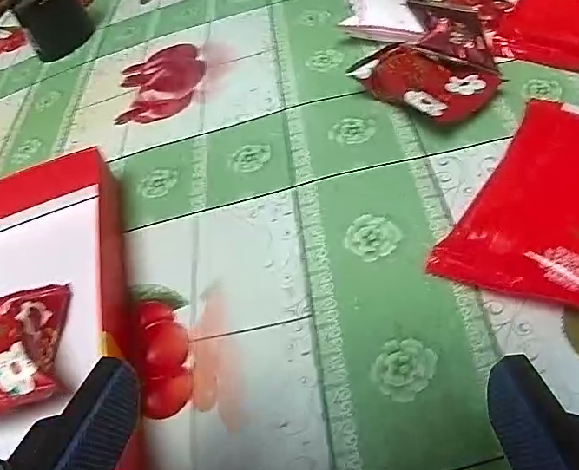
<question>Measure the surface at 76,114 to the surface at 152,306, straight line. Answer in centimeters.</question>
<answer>18.2 centimeters.</answer>
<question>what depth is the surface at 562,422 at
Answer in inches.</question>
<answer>3.1 inches.</answer>
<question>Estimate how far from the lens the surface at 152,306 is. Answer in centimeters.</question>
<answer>21.5 centimeters.</answer>
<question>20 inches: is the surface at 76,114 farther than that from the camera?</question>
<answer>No.</answer>
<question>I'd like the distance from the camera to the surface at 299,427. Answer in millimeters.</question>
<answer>168 millimeters.</answer>
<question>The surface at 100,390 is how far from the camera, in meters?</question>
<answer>0.097 meters.</answer>
